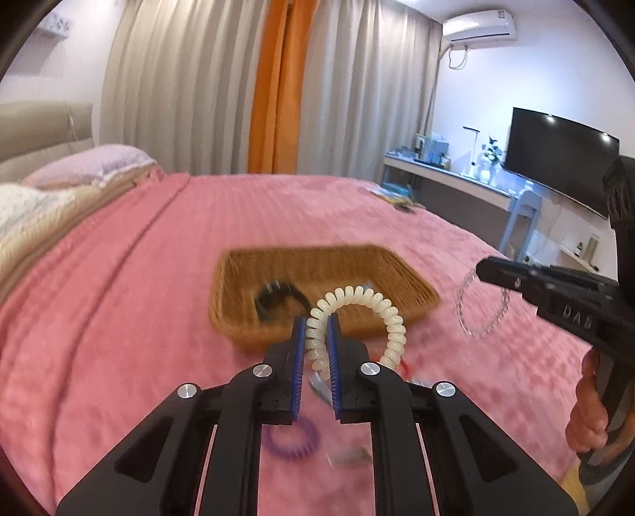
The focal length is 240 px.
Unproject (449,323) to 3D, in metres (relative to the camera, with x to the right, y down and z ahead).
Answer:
(0.215, 0.099, 0.347)

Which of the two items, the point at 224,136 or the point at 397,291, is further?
the point at 224,136

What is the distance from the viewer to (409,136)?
2.13 m

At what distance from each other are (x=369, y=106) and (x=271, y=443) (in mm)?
2407

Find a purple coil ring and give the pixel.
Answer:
[291, 439]

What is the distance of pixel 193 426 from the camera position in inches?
1.95

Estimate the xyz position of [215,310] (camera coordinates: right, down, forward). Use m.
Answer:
(-0.107, 0.051, 0.237)

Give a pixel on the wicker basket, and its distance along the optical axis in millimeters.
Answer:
(412, 293), 345 millimeters

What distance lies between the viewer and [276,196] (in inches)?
36.04

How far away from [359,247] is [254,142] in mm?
1751

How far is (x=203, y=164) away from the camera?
1.71 m

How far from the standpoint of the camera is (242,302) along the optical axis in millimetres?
341

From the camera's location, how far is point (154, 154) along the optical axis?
1523 millimetres

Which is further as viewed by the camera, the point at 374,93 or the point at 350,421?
the point at 374,93

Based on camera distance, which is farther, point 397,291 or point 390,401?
point 397,291

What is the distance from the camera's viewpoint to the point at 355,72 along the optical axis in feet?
5.60

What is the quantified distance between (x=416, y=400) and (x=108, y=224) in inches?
30.66

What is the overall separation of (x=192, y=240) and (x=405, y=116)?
7.780 feet

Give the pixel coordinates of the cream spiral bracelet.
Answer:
(359,313)

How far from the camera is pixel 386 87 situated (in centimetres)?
182.5
